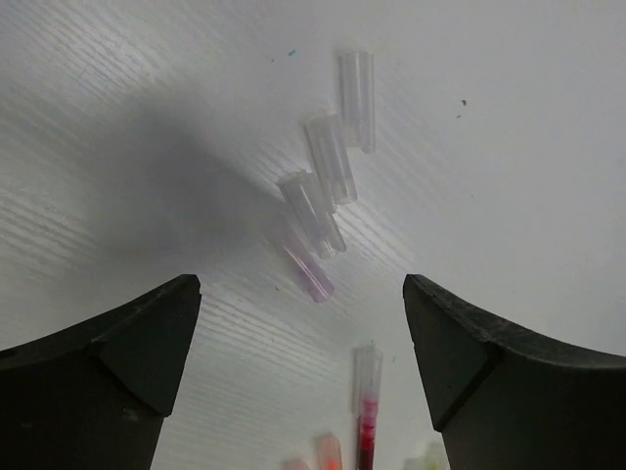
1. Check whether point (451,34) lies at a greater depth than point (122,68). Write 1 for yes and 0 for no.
1
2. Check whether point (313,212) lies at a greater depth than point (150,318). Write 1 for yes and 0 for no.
1
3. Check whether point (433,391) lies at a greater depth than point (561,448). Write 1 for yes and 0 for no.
1
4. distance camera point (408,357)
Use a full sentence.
The distance from the camera to point (408,357) is 22.9 cm.
